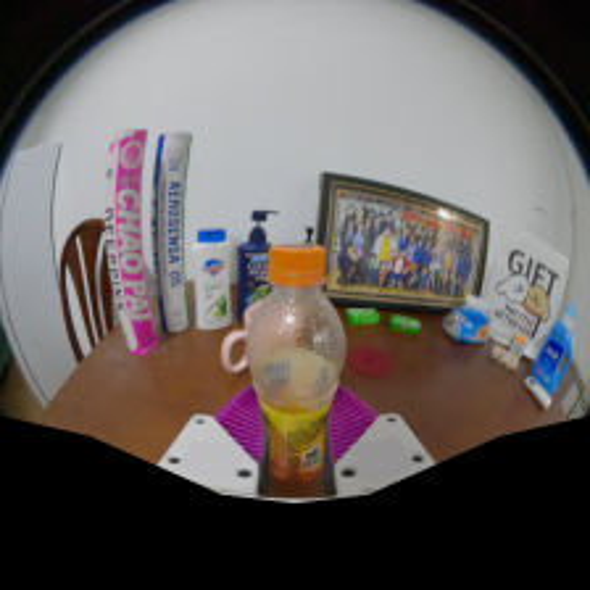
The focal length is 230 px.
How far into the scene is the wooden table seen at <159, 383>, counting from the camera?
From the viewpoint of this photo, the wooden table seen at <159, 383> is 303 millimeters away.
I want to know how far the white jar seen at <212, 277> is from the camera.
In this image, the depth of the white jar seen at <212, 277> is roughly 419 millimeters.
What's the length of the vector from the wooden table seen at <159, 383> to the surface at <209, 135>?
Measured point to point, the wooden table seen at <159, 383> and the surface at <209, 135> are 654 millimeters apart.
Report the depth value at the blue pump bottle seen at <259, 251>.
In camera coordinates, the blue pump bottle seen at <259, 251> has a depth of 441 millimeters.
